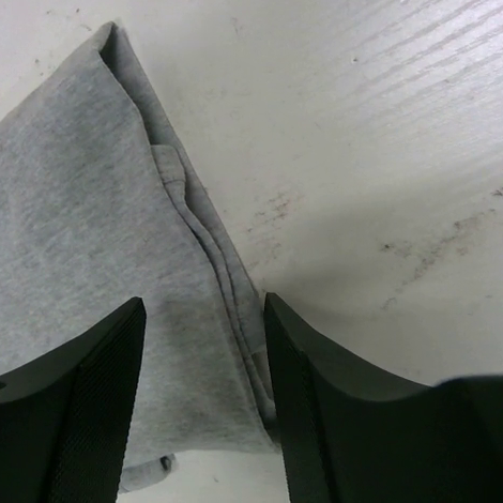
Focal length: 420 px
Figure out the distance from the fingertips to the grey cloth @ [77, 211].

79 mm

